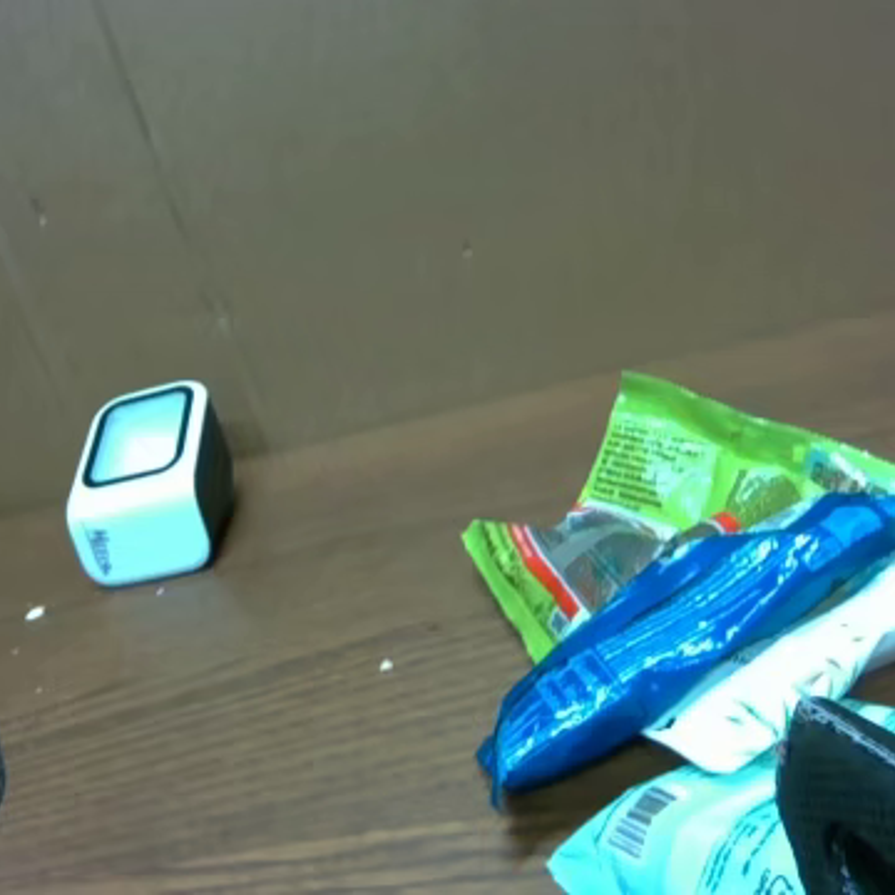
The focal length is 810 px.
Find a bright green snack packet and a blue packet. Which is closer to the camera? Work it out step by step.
Bright green snack packet: at (704, 468), depth: about 38.4 cm
Blue packet: at (709, 600), depth: about 28.8 cm
Depths: 28.8 < 38.4
Closer: blue packet
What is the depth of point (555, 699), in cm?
28.3
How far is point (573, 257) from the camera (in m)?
0.58
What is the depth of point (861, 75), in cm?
51.5
